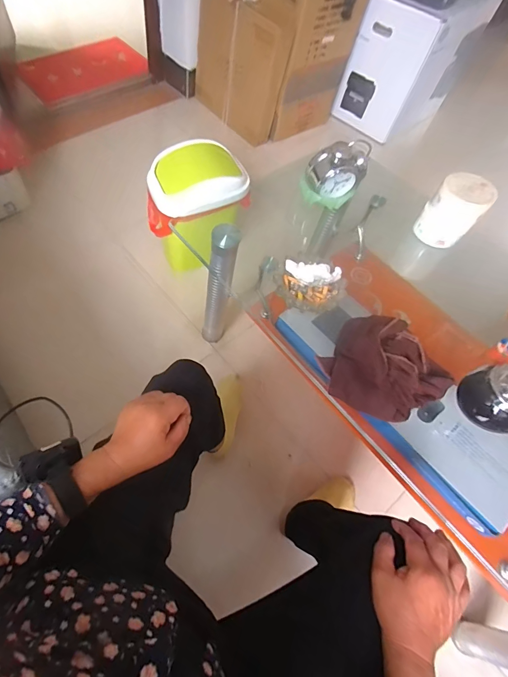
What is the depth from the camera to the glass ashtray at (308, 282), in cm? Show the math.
Opposite edges: (279, 285), (344, 285)
Actual span across the view ≈ 12.1 cm
Span in pixels = 344 − 279 = 65 px
Focal length ≈ 360 px
Depth = focal length × actual span ÷ span in pixels = 360 × 12.1 ÷ 65 = 67.0 cm
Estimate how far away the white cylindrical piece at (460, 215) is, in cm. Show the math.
Opposite edges: (480, 176), (428, 245)
Actual span across the view ≈ 18.6 cm
Span in pixels = √((480 − 428)² + (245 − 176)²) = 86 px
Depth = focal length × actual span ÷ span in pixels = 360 × 18.6 ÷ 86 = 77.9 cm
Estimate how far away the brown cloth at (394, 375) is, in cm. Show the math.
Opposite edges: (349, 319), (422, 407)
Actual span across the view ≈ 18.6 cm
Span in pixels = √((422 − 349)² + (407 − 319)²) = 114 px
Depth = focal length × actual span ÷ span in pixels = 360 × 18.6 ÷ 114 = 58.7 cm
